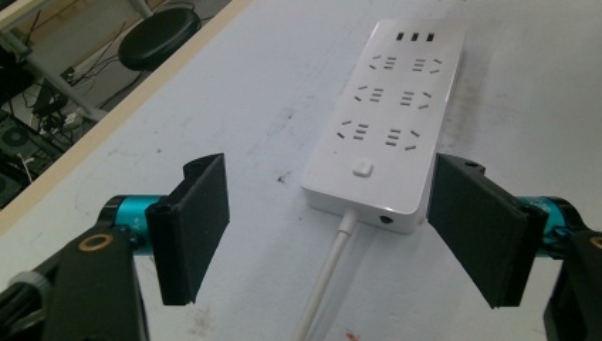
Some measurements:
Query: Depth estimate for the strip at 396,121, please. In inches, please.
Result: Maybe 9.5 inches.
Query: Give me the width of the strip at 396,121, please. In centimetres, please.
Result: The strip at 396,121: about 8.4 centimetres.
